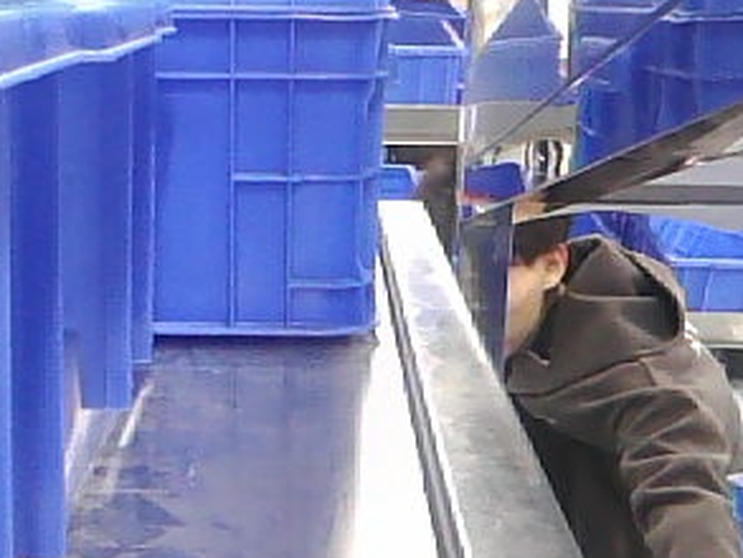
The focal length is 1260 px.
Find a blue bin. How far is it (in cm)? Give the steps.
Pixel: (270, 95)
Opposite edges: (262, 333), (273, 11)
Span in pixels = sqrt((273 - 262)^2 + (333 - 11)^2) = 322 px
Actual span ≈ 16.3 cm
Depth = focal length * actual span / span in pixels = 1260 * 16.3 / 322 = 63.8 cm
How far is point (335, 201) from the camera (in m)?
0.644
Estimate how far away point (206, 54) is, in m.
0.623
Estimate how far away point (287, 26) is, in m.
0.618
